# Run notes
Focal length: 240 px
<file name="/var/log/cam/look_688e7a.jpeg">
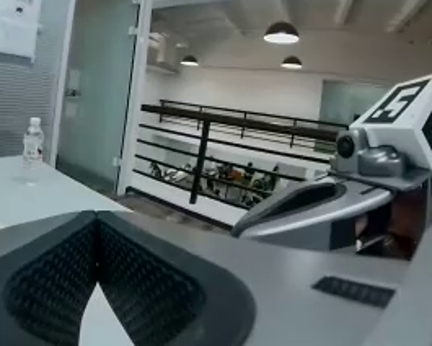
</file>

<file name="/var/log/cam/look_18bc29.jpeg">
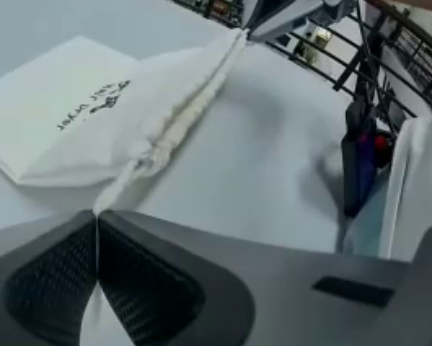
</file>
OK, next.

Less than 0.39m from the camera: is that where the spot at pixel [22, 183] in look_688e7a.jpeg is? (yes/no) no
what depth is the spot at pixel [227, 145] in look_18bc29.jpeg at approx. 0.33m
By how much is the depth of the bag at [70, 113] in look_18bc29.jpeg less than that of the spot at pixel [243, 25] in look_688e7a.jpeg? 3.24m
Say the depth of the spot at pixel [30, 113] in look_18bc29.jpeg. approx. 0.20m
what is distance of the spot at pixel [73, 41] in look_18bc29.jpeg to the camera approx. 0.30m
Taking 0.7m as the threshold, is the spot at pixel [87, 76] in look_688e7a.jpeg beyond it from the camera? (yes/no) yes
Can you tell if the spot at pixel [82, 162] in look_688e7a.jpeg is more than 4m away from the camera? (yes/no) no
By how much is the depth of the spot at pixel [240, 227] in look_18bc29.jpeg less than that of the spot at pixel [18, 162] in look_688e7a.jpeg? 0.49m
